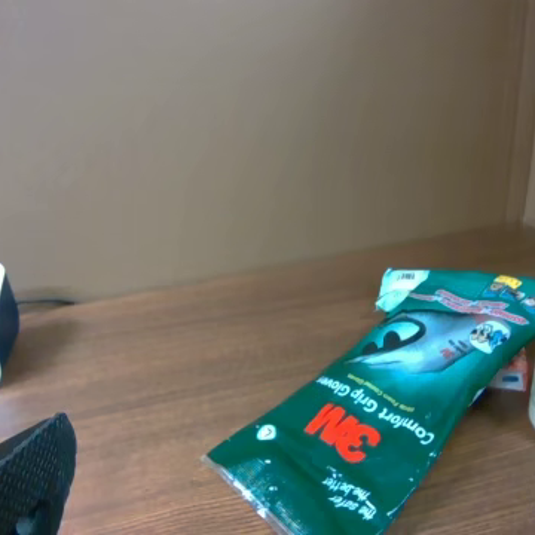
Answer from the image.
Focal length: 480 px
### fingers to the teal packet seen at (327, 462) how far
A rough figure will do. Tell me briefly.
That's about 25 centimetres.

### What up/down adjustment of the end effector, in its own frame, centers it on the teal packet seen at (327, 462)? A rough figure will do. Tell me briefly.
Move the gripper 18 centimetres down.

